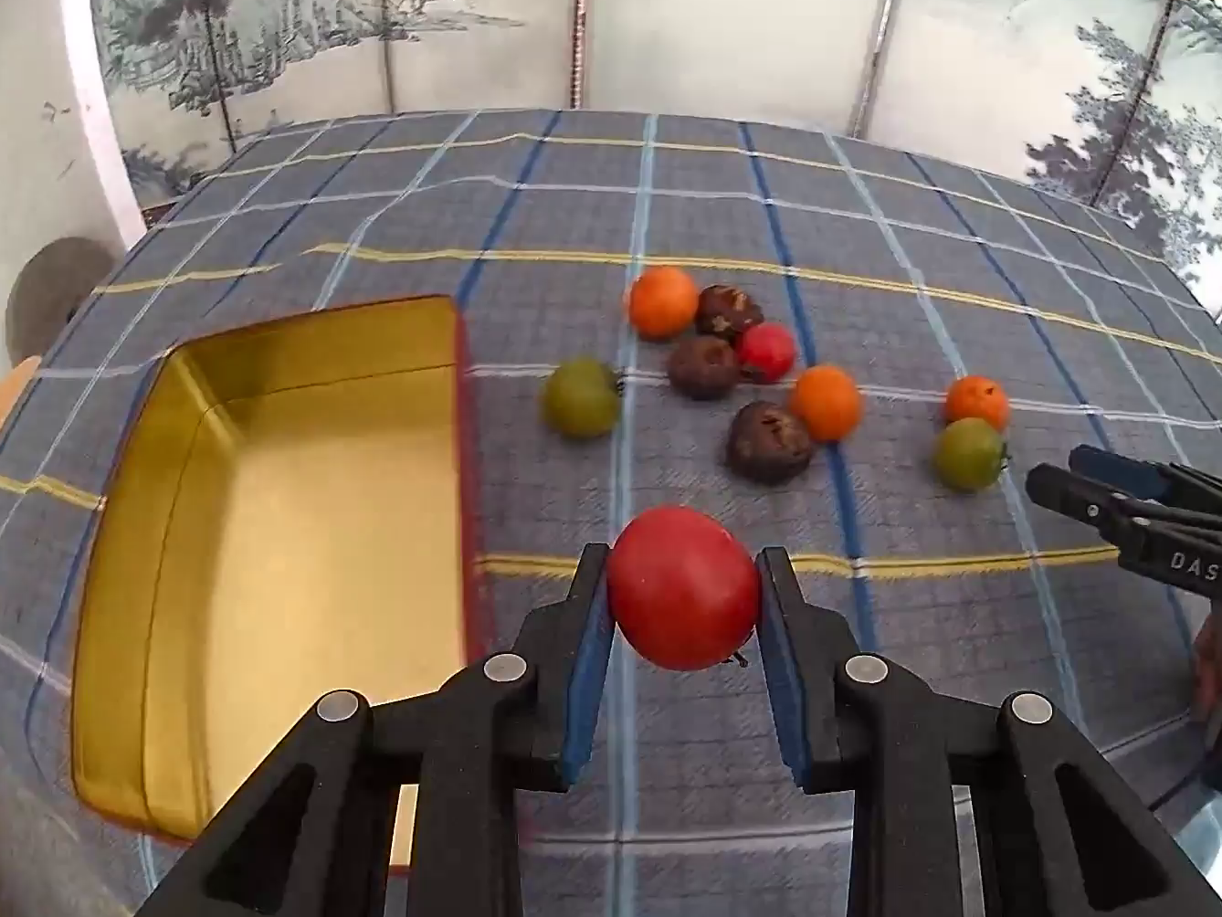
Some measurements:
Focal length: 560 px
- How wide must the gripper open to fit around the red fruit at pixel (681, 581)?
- Approximately 3.3 cm
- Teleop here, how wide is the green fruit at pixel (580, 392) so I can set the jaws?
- Approximately 3.4 cm
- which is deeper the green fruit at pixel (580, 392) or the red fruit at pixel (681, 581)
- The green fruit
